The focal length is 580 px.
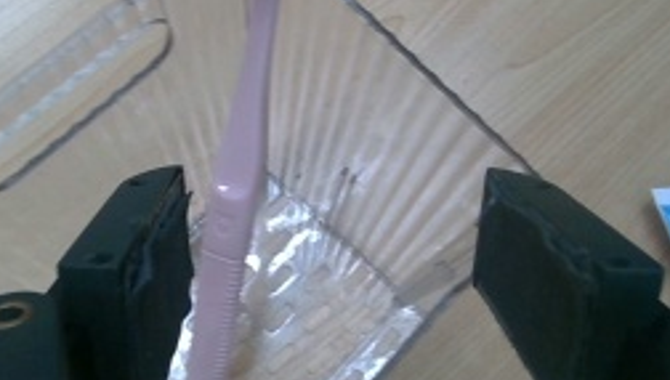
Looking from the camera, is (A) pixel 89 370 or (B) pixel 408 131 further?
(B) pixel 408 131

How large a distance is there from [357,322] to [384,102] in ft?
0.328

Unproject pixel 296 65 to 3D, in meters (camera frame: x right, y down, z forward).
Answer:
(-0.010, -0.033, 0.154)

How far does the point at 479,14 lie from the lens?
0.269 metres

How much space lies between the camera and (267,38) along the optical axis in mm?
129

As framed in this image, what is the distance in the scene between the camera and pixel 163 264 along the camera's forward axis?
3.56 inches

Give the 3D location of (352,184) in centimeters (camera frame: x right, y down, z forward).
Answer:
(0.5, -0.1, 18.4)

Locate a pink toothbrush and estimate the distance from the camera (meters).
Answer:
(240, 168), 0.138 meters

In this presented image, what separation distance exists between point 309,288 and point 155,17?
0.394 feet

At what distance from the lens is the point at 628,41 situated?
271mm

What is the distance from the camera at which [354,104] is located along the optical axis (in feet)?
0.487

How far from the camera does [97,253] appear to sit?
0.255 ft

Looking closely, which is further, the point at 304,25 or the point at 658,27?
the point at 658,27

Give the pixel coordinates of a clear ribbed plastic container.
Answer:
[51,102]

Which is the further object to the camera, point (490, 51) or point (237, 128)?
point (490, 51)

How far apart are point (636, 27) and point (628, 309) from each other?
24.0 centimetres

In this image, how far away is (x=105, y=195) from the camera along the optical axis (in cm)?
15.4

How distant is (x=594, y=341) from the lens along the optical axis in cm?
7.6

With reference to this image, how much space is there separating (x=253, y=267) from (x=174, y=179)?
0.386ft
